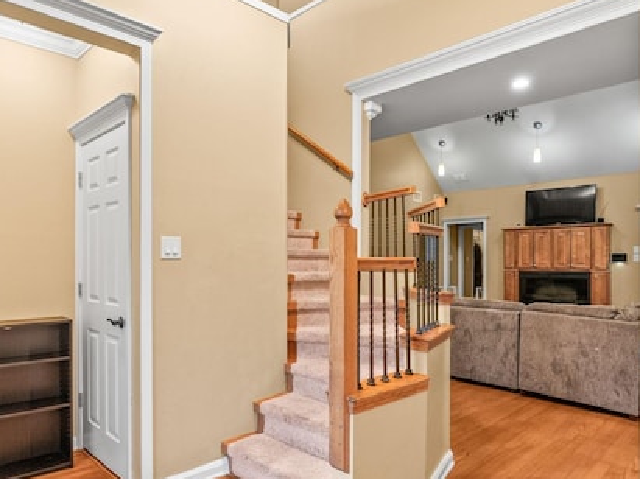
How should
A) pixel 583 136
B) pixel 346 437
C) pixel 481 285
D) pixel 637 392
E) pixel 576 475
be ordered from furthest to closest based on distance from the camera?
pixel 481 285 → pixel 583 136 → pixel 637 392 → pixel 576 475 → pixel 346 437

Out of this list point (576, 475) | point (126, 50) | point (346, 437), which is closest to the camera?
point (346, 437)

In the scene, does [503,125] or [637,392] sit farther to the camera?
[503,125]

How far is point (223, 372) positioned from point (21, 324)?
1.33 m

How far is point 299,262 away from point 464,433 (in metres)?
1.87

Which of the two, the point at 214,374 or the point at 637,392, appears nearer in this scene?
the point at 214,374

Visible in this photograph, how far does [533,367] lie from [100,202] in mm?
4086

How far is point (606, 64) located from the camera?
148 inches

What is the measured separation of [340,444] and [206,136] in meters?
1.84

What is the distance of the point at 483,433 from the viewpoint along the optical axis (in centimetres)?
361

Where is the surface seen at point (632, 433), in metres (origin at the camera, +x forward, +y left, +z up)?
(3.68, -2.39, -1.50)

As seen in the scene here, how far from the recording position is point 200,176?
2.69m

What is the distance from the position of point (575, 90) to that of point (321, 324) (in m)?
3.06

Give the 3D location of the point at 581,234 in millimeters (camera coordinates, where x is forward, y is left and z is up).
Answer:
(8497, -4532, 69)

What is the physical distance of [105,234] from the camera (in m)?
2.86

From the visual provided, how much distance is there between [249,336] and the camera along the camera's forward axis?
115 inches

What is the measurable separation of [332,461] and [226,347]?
993 mm

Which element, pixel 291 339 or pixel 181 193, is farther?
pixel 291 339

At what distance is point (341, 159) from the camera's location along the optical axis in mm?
4463

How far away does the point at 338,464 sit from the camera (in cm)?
207

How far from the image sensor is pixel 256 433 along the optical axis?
9.47 feet

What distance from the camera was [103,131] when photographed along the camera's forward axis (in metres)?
2.86

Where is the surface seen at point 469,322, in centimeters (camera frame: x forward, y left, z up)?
(506, -158, -90)
